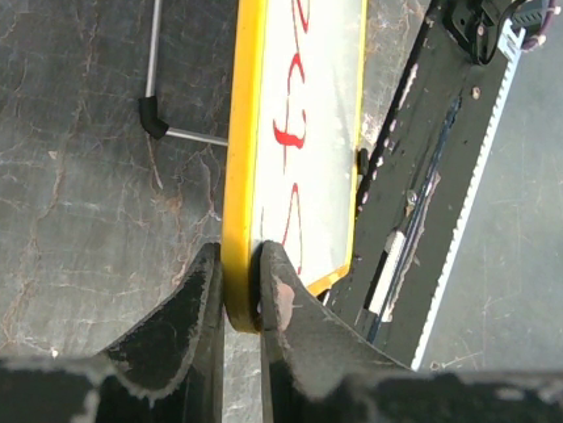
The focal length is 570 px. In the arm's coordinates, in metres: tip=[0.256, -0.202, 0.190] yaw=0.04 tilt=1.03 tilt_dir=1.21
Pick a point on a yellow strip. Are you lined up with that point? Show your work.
Yellow strip: at (238, 146)
Where the gripper would land if lowered straight down: (56, 229)
Gap right in the picture: about -0.012 m, after correcting for the viewing angle (in raw pixels, the point is right of the landing spot)
Gap up in the picture: about 0.027 m
Picture right, in the arm's axes = (cos(yaw), sin(yaw)) = (cos(0.04), sin(0.04)) = (0.999, 0.040)
Picture up, in the arm's axes = (-sin(yaw), cos(yaw)) = (-0.040, 0.999)
Move = gap right * picture right + gap up * picture up = -0.012 * (0.999, 0.040) + 0.027 * (-0.040, 0.999) = (-0.013, 0.026) m
Goal = tip + move = (0.256, -0.202) + (-0.013, 0.026) = (0.243, -0.176) m
Length of the move = sqrt((-0.013)^2 + 0.026^2) = 0.029 m
Lined up (within 0.02 m)? 0.029 >= 0.02, so no
